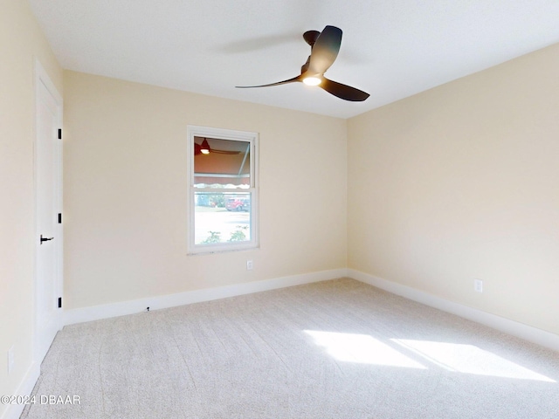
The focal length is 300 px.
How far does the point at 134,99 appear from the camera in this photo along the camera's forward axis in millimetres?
3166

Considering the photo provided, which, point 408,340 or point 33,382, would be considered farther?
point 408,340

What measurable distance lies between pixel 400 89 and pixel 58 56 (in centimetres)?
339

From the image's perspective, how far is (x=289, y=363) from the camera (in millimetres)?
2221

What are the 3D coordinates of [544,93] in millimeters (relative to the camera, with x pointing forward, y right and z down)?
(2443, 2173, -949)

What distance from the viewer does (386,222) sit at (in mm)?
3973

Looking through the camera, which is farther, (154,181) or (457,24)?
(154,181)

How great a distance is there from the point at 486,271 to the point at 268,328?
2.18 meters

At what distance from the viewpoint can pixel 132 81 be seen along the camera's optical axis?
10.3 feet

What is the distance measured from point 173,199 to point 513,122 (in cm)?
343

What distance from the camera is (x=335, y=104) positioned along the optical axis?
3.89 m

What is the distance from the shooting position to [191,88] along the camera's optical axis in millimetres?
3354

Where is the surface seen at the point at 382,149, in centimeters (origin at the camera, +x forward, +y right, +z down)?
(399, 138, -80)

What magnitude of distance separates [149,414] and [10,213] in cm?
136

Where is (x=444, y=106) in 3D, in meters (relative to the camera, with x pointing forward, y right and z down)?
(3.21, 1.77, -1.11)

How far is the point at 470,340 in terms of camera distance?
2.59 meters

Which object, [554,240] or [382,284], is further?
[382,284]

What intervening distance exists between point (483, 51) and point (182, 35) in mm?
2458

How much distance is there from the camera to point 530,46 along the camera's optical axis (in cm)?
242

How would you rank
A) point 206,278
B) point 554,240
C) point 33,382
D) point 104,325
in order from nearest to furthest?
point 33,382 < point 554,240 < point 104,325 < point 206,278

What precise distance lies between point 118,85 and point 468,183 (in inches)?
147

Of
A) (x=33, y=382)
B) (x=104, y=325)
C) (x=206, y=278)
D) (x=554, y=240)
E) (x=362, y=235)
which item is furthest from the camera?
(x=362, y=235)

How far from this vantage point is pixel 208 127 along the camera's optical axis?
11.8 ft
